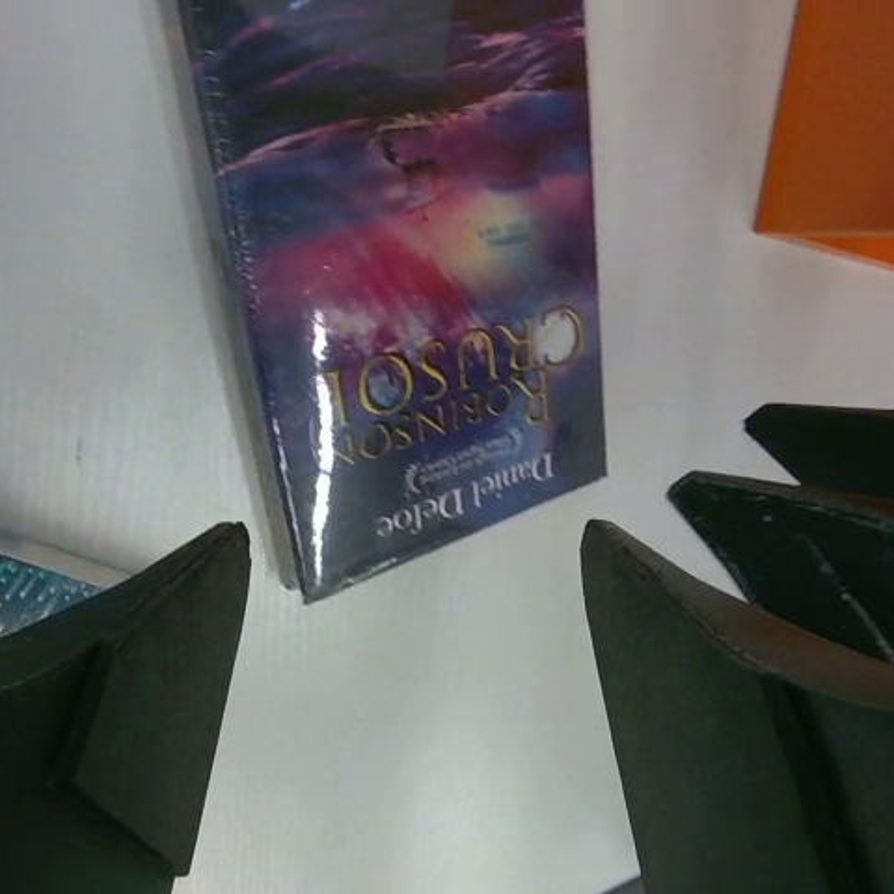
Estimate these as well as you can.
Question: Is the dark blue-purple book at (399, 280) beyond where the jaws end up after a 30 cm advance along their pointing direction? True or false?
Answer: False

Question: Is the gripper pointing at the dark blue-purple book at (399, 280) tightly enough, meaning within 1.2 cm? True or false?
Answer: False

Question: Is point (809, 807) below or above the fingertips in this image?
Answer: Below

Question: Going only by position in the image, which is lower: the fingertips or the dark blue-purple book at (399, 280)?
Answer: The fingertips

